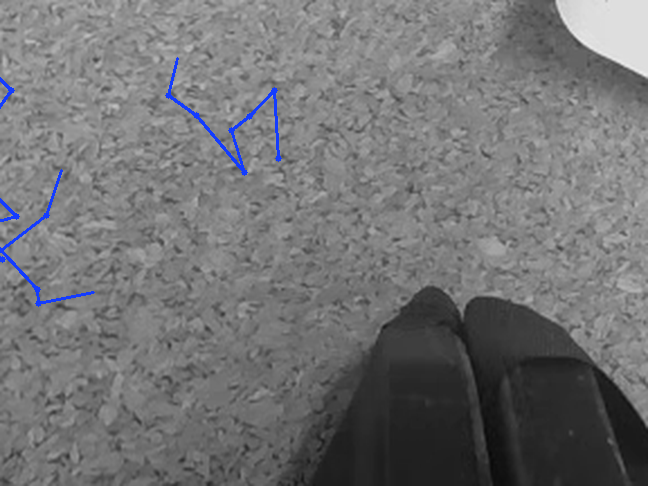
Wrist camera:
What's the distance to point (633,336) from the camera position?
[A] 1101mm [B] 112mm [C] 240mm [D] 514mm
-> [B] 112mm
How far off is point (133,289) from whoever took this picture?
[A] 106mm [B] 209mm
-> [A] 106mm
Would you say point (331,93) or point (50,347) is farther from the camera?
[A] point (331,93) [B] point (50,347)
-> [A] point (331,93)
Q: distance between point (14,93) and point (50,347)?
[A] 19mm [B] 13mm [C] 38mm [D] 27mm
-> [C] 38mm
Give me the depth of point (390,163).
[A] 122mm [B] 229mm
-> [A] 122mm
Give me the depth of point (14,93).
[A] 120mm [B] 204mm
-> [A] 120mm
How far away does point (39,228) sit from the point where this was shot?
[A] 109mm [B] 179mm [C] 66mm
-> [A] 109mm
